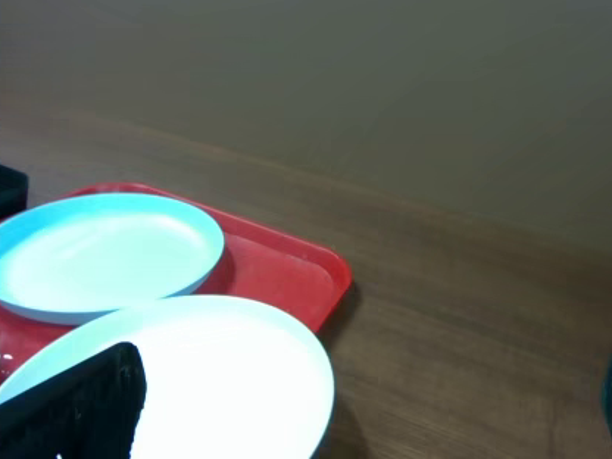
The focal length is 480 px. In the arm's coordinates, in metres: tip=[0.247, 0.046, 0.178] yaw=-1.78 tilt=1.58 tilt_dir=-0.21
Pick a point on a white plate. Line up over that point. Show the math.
White plate: at (187, 371)
Going straight down, the gripper lands: below the picture
Gap right in the picture ≈ -0.094 m
Gap up in the picture ≈ 0.168 m
Picture right, in the arm's axes = (cos(yaw), sin(yaw)) = (cos(-1.78), sin(-1.78)) = (-0.208, -0.978)
Picture up, in the arm's axes = (-sin(yaw), cos(yaw)) = (0.978, -0.208)
Move = gap right · picture right + gap up · picture up = -0.094 · (-0.208, -0.978) + 0.168 · (0.978, -0.208) = (0.184, 0.057) m
Target = tip + move = (0.247, 0.046) + (0.184, 0.057) = (0.431, 0.103) m
Length of the move = √(0.184² + 0.057²) = 0.193 m
Lined up before moving (within 0.02 m)? 0.193 ≥ 0.02, so no
